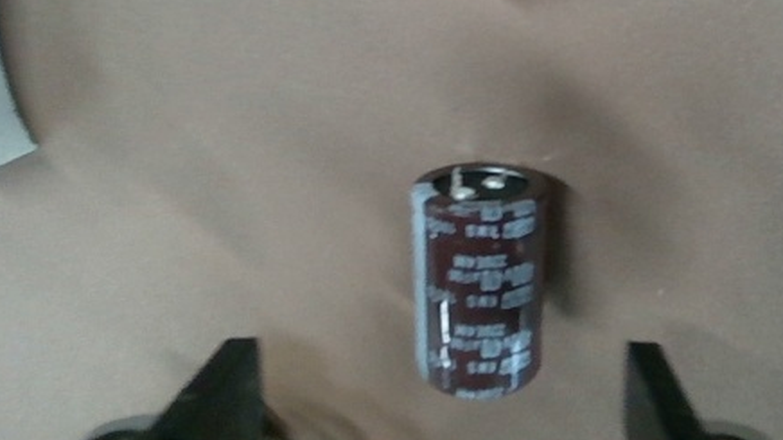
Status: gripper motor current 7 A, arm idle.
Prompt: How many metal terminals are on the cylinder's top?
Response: Two

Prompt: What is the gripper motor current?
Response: It is 7 A.

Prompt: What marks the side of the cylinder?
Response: It has rows of pale printed text and a light vertical stripe.

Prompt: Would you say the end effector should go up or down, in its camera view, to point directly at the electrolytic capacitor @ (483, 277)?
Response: up

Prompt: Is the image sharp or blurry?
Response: Blurry

